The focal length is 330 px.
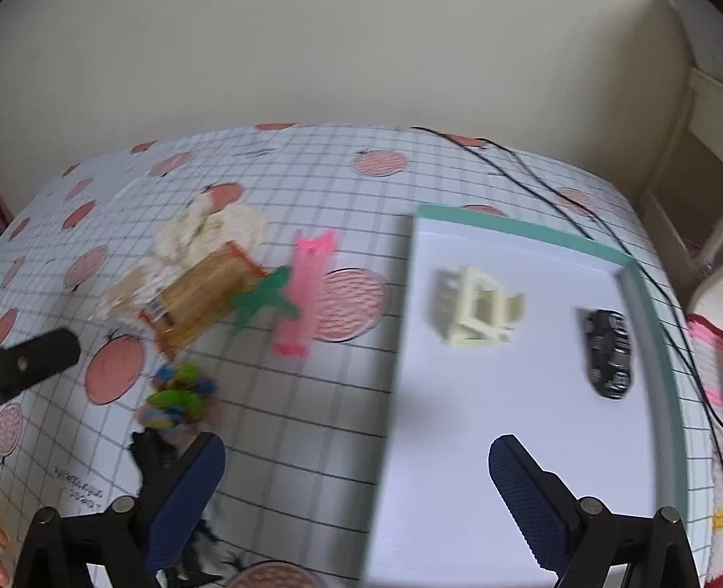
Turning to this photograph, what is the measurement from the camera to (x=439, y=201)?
1.062 ft

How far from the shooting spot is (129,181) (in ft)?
1.333

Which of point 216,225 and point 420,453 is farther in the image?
point 216,225

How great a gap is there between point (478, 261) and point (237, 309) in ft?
0.655

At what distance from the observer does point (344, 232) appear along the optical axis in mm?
293

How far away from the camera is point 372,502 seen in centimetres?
15.6

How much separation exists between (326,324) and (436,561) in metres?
0.171

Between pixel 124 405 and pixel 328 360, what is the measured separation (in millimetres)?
163

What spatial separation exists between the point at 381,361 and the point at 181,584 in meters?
0.199

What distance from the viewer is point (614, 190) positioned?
0.386m

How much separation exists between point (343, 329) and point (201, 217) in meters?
0.160

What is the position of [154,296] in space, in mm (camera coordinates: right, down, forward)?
(-163, -4, 223)

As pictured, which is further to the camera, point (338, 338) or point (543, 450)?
point (338, 338)

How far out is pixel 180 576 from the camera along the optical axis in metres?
0.115

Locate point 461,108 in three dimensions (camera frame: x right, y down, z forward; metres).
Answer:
(0.152, -0.291, 0.432)

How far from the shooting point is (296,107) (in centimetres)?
47.5

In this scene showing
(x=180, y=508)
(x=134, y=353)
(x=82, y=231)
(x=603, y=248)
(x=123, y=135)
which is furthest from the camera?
(x=123, y=135)

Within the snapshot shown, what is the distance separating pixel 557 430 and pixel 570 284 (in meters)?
0.140

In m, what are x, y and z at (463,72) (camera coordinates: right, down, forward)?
(0.149, -0.334, 0.387)

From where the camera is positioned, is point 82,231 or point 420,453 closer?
point 420,453

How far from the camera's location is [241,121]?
0.497m

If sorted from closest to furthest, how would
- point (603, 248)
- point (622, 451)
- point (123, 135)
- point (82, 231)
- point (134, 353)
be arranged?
point (622, 451) → point (134, 353) → point (603, 248) → point (82, 231) → point (123, 135)

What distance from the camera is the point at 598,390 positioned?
188mm
